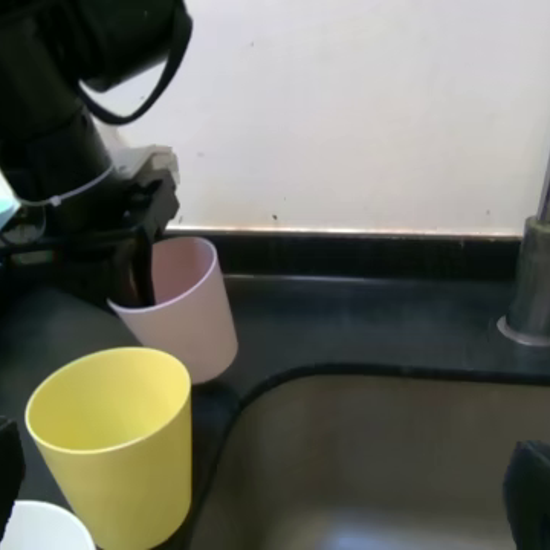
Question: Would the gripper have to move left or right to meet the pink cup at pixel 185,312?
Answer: left

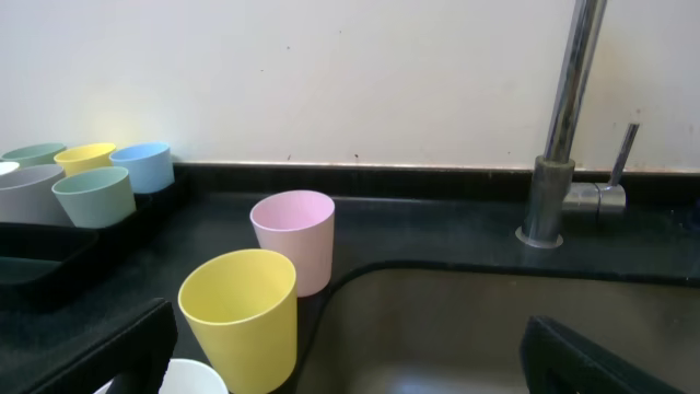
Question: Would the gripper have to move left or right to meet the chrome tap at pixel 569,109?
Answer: right

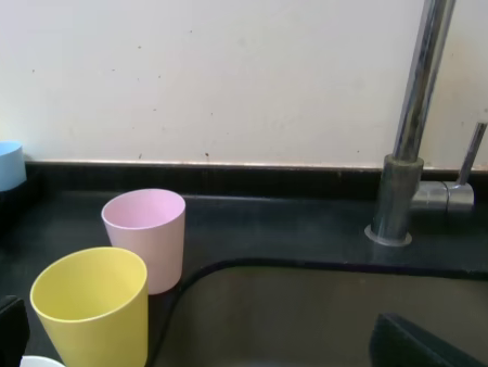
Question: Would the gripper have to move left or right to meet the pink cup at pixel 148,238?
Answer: left

